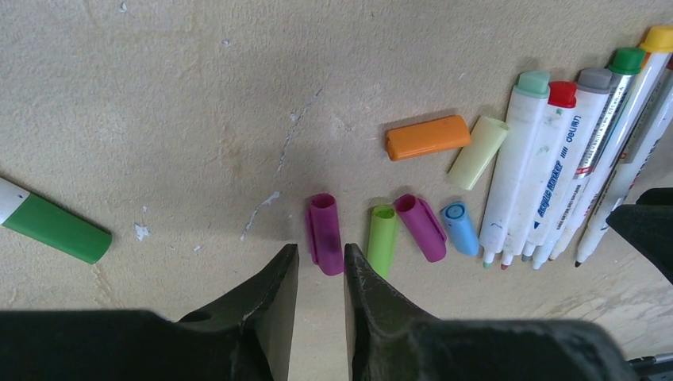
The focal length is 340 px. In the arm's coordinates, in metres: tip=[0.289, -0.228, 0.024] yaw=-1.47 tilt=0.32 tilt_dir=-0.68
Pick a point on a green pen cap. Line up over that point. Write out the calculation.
Green pen cap: at (384, 216)
Spot straight below the gripper: (323, 244)
Error right in the image ≈ 0.028 m
Error up in the image ≈ 0.008 m
Image right, in the arm's axes = (cos(yaw), sin(yaw)) = (cos(-1.47), sin(-1.47)) = (0.101, -0.995)
Image up, in the arm's axes = (-sin(yaw), cos(yaw)) = (0.995, 0.101)
Move = error right · image right + error up · image up = 0.028 · (0.101, -0.995) + 0.008 · (0.995, 0.101) = (0.011, -0.027) m
Target = tip + move = (0.289, -0.228) + (0.011, -0.027) = (0.300, -0.255) m
Length of the move = √(0.011² + (-0.027)²) = 0.029 m
Lined up to begin with (within 0.02 m)? 0.029 ≥ 0.02, so no
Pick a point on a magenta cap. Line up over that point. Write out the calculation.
Magenta cap: at (414, 212)
Spot straight below the gripper: (323, 244)
Error right in the image ≈ 0.040 m
Error up in the image ≈ 0.012 m
Image right, in the arm's axes = (cos(yaw), sin(yaw)) = (cos(-1.47), sin(-1.47)) = (0.101, -0.995)
Image up, in the arm's axes = (-sin(yaw), cos(yaw)) = (0.995, 0.101)
Move = error right · image right + error up · image up = 0.040 · (0.101, -0.995) + 0.012 · (0.995, 0.101) = (0.016, -0.039) m
Target = tip + move = (0.289, -0.228) + (0.016, -0.039) = (0.305, -0.267) m
Length of the move = √(0.016² + (-0.039)²) = 0.042 m
Lined up to begin with (within 0.02 m)? 0.042 ≥ 0.02, so no
